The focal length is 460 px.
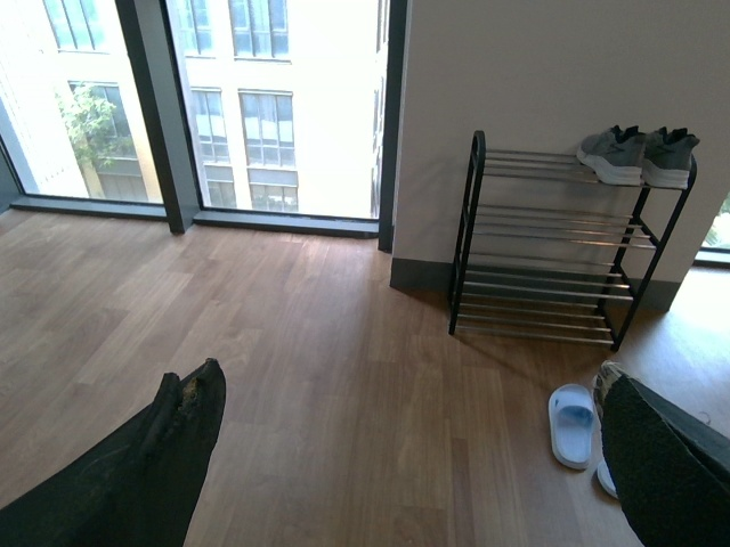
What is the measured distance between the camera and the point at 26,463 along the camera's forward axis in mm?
862

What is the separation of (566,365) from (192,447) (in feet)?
3.726

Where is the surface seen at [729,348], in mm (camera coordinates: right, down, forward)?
(926, 173, 1145)

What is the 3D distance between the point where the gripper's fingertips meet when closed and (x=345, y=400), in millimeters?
929

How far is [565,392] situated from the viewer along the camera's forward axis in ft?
3.194

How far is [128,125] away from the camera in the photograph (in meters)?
1.710

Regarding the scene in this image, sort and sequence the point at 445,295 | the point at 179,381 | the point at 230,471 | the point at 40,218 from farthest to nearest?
the point at 40,218, the point at 445,295, the point at 230,471, the point at 179,381

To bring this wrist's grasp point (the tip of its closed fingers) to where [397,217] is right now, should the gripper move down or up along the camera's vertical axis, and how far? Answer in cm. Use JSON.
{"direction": "up", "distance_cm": 19.2}

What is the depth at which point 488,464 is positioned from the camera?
87.1 cm

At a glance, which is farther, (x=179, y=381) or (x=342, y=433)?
(x=342, y=433)

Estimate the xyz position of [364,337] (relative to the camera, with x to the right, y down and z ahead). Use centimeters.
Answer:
(-0.1, 14.9, 117.3)

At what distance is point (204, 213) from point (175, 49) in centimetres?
57.4

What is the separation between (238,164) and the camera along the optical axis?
1.720m

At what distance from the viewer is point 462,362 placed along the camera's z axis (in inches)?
42.90

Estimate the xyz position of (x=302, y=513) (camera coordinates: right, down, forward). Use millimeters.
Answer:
(-108, 408, 791)

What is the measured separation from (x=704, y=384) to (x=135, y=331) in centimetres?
140.1

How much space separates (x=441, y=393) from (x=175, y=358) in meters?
0.645

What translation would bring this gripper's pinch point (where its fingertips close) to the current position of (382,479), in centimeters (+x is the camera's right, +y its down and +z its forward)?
(2.5, 34.9, 74.2)

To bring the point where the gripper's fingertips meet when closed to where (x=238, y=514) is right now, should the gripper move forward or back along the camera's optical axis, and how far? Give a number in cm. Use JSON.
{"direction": "forward", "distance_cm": 68.4}

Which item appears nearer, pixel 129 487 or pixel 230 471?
pixel 129 487

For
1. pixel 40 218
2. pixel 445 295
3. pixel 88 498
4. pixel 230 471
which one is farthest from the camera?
pixel 40 218

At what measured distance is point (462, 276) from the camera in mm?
1126

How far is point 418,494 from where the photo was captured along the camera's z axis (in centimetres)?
81.9

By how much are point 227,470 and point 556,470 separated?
62.3cm

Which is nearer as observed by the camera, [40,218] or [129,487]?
[129,487]

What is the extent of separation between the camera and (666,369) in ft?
3.542

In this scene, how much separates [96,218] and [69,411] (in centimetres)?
105.5
